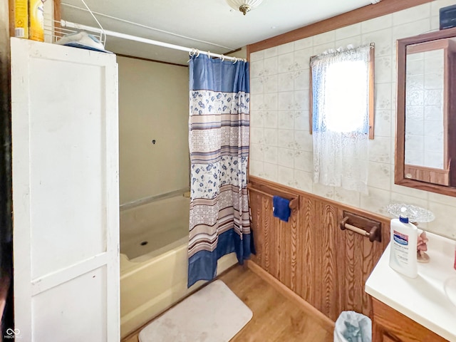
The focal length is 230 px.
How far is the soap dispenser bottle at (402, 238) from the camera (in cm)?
105.0
